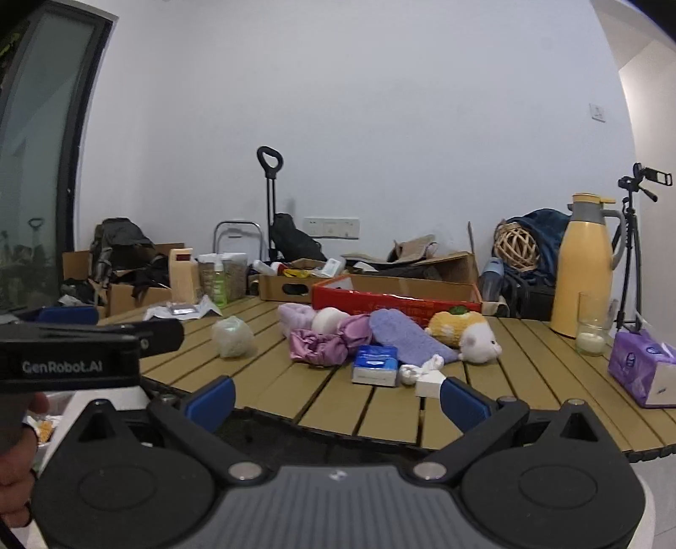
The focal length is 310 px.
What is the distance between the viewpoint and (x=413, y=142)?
1.18 m

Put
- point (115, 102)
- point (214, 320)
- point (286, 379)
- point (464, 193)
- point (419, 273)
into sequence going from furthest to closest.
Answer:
1. point (115, 102)
2. point (464, 193)
3. point (419, 273)
4. point (214, 320)
5. point (286, 379)

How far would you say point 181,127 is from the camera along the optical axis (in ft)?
4.75

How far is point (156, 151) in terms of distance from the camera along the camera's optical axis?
1517 mm

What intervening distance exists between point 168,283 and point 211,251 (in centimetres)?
52.7

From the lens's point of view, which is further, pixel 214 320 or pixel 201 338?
pixel 214 320

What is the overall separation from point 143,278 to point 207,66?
1348 mm

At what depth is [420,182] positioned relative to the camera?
1213mm

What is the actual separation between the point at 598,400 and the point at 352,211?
119.4 centimetres

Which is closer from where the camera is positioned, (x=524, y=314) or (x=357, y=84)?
(x=524, y=314)

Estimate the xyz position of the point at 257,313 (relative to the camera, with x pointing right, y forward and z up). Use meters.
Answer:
(-0.183, 0.691, -0.019)

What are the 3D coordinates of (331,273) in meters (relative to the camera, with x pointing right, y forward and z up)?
(-0.018, 0.781, 0.080)

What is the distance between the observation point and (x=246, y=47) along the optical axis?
4.102ft

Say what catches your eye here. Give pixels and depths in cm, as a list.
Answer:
- tissue pack (375, 365): 37.1 cm

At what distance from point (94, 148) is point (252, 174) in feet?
3.78

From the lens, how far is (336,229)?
1358mm

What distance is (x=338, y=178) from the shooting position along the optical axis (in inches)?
51.36

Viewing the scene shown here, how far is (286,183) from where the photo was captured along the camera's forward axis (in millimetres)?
1371
